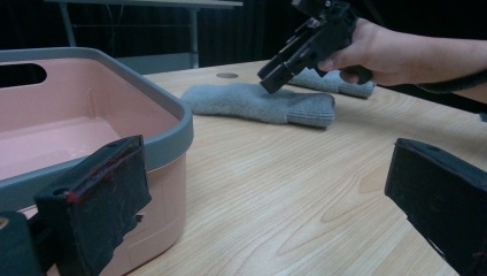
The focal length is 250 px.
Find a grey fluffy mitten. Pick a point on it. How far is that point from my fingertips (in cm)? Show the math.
Where the fingertips would meet: pixel (264, 154), depth: about 11.4 cm
Grey fluffy mitten: pixel (237, 100), depth: about 34.8 cm
Forward = object depth - fingertip depth = 34.8 - 11.4 = 23.4 cm
Right of the fingertips: about -1.9 cm
Down from the fingertips: about -6.0 cm
Distance = sqrt(forward^2 + right^2 + down^2) = sqrt(23.4^2 + (-1.9)^2 + (-6.0)^2) = 24.2 cm
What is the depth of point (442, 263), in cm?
16.9
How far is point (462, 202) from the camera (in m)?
0.063
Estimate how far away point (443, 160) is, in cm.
7.1
